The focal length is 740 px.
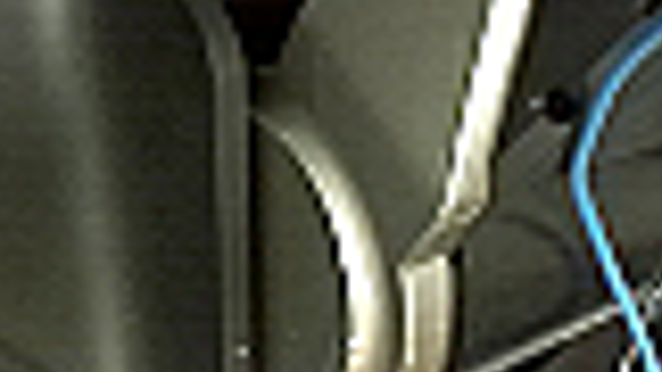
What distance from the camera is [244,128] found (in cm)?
21.3

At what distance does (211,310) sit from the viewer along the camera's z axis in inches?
9.10

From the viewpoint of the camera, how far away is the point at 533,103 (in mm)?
173

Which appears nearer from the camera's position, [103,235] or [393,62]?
[393,62]

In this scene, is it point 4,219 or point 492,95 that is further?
point 4,219

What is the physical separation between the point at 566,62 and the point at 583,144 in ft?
0.07

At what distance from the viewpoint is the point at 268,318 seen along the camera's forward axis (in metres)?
0.23

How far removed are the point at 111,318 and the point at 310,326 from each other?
0.227ft

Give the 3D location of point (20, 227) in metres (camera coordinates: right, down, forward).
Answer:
(-0.094, 0.013, 0.221)

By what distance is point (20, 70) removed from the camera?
215mm

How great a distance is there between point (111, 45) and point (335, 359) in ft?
0.37

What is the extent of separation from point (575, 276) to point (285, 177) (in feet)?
0.33

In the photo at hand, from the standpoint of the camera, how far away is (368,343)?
205 mm

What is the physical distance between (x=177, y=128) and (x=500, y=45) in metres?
0.10

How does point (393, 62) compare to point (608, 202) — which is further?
point (608, 202)

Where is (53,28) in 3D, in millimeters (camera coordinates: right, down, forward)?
(-81, -46, 219)

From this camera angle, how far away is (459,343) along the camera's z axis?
0.21m

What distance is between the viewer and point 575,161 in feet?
0.60

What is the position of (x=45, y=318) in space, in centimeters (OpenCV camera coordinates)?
(-9.0, 4.2, 22.9)

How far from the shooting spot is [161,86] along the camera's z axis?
21.7 centimetres
